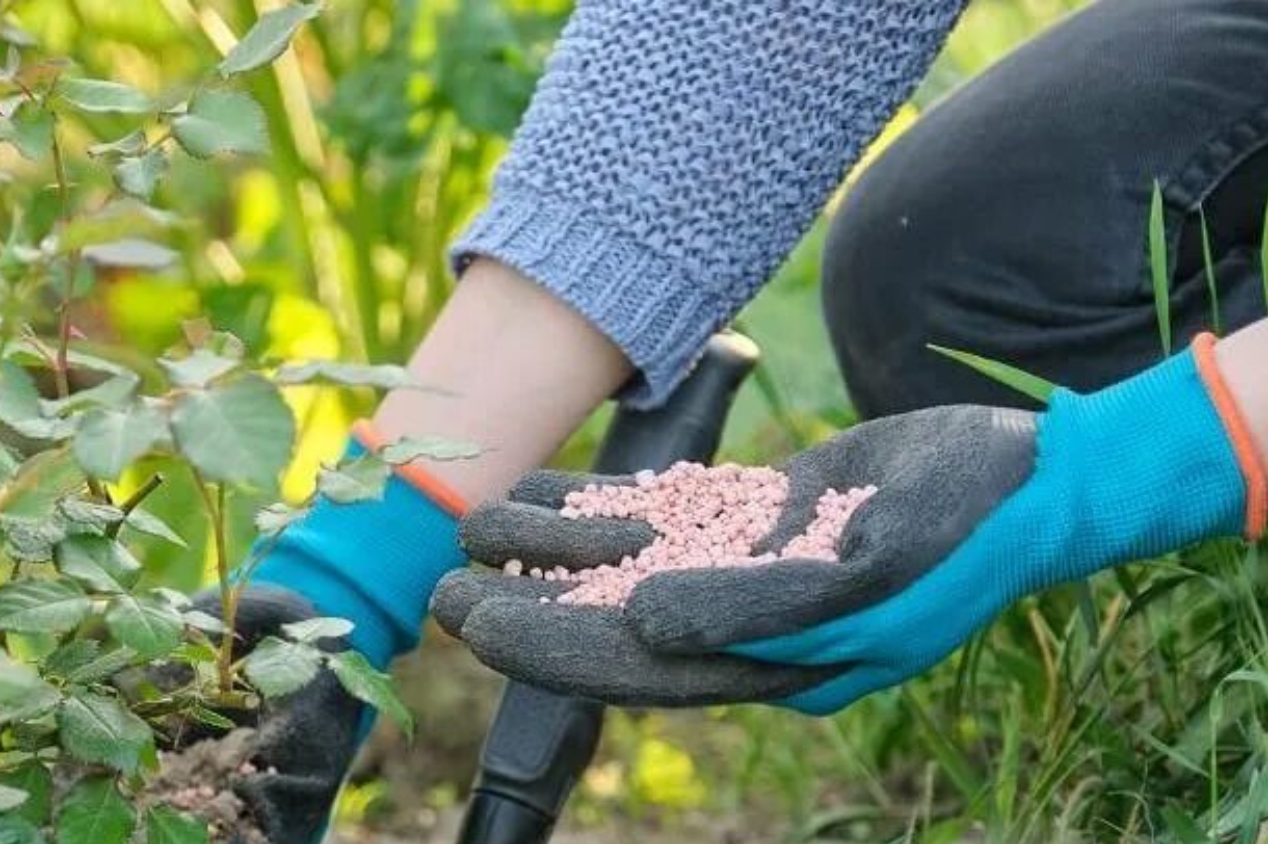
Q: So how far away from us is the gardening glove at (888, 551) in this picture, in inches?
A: around 38.8 inches
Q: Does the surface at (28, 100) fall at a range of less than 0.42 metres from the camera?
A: nope
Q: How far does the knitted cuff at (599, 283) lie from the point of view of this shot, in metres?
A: around 1.127 metres
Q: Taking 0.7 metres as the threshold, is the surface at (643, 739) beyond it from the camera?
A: yep
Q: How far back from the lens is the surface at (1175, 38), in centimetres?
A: around 118.9 centimetres
